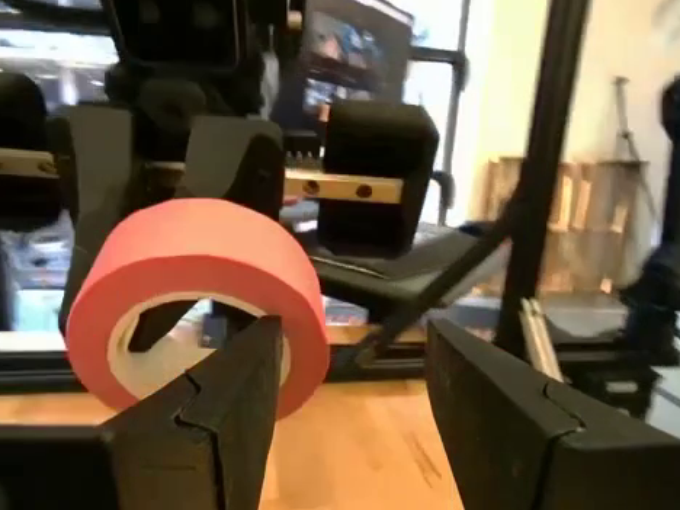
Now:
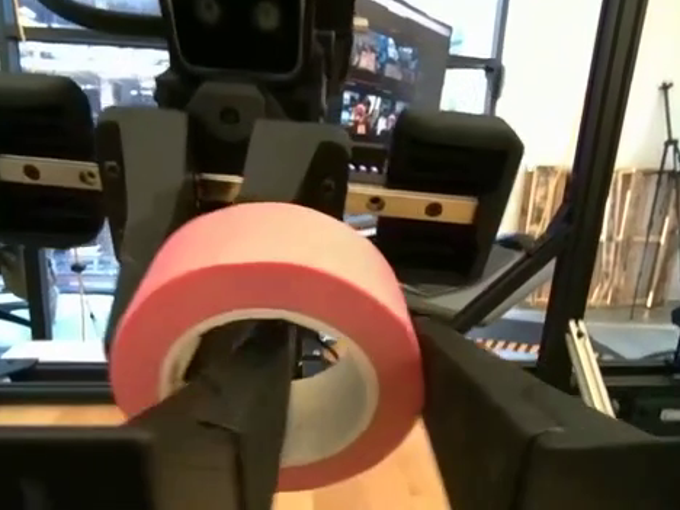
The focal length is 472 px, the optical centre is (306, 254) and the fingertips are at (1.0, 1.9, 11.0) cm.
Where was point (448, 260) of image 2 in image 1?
[379, 236]
